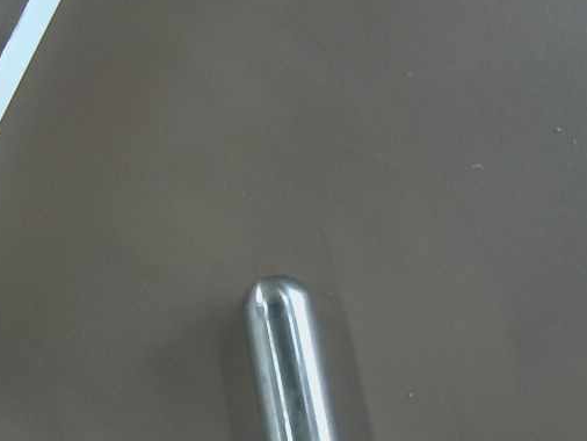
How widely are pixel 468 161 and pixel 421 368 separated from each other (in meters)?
0.07

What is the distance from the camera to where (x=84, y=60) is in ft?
0.65

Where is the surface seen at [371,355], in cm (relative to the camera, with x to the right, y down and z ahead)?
(2.7, 4.7, 19.1)

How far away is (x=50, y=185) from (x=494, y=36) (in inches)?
6.74

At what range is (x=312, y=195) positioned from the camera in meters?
0.19

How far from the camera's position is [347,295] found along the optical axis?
0.19 meters

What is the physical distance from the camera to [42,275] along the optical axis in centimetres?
19.4

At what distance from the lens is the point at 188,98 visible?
197 mm

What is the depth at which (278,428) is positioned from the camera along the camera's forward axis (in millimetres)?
176

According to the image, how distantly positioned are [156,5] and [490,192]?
5.53 inches

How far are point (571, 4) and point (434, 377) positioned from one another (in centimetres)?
14.4

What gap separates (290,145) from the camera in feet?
0.64

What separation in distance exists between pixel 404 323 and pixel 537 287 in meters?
0.05

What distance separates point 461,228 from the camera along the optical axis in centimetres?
19.3

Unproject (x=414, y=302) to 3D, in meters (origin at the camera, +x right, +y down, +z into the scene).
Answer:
(0.043, 0.029, 0.192)

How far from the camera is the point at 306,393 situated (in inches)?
6.98

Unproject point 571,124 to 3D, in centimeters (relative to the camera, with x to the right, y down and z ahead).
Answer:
(9.9, -3.4, 19.4)

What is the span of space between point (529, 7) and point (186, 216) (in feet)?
0.48
